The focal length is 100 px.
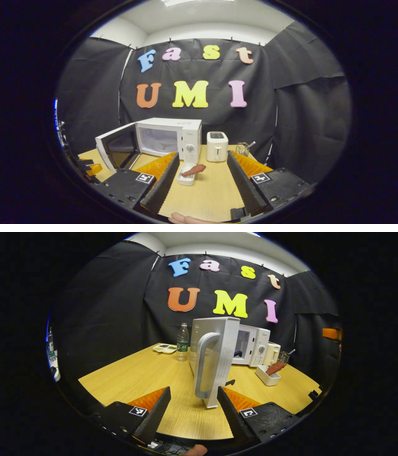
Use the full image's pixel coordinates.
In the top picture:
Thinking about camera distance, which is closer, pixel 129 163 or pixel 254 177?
pixel 254 177

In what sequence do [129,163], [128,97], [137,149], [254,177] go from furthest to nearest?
[128,97]
[137,149]
[129,163]
[254,177]

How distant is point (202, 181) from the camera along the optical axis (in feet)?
1.157

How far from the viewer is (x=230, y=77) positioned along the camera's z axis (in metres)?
0.909

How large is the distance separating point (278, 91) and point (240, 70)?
0.477 meters

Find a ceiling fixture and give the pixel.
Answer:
(199, 1)

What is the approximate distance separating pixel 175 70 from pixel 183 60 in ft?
0.566

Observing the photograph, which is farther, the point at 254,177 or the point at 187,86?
the point at 187,86

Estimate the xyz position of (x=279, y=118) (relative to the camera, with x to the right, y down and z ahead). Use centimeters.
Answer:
(76.5, 4.9, 74.3)

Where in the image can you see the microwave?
(169, 137)

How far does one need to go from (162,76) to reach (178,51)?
16.26 inches

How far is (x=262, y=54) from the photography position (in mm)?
826

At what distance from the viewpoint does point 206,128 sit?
947 mm

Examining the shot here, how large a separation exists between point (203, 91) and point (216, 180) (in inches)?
33.41

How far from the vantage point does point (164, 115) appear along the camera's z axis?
978 millimetres

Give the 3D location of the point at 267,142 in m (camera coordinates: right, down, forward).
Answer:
(0.697, 0.334, 0.838)

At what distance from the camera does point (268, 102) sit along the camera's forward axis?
32.82 inches

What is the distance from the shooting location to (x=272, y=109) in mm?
822

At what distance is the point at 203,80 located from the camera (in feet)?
3.122
